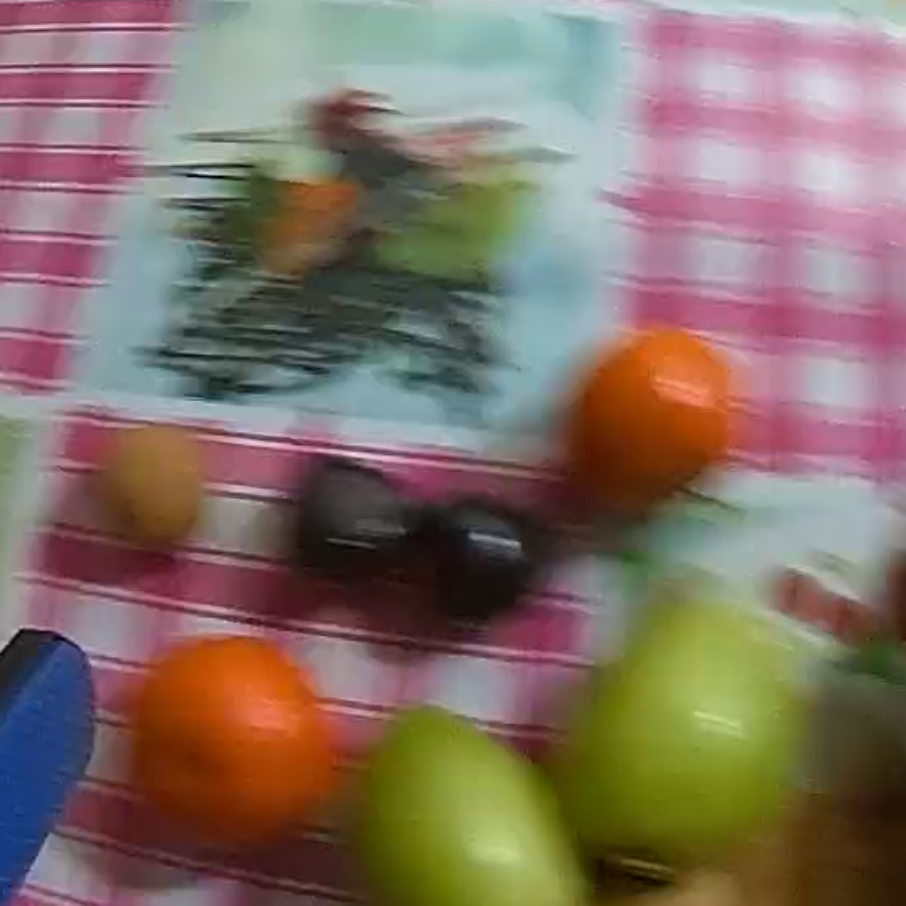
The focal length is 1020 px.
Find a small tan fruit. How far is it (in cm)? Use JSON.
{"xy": [153, 477], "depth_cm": 19.0}
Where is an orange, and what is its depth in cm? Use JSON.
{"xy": [236, 754], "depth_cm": 15.8}
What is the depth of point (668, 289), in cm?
22.6
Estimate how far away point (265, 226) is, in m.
0.237
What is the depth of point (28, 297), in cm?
23.1
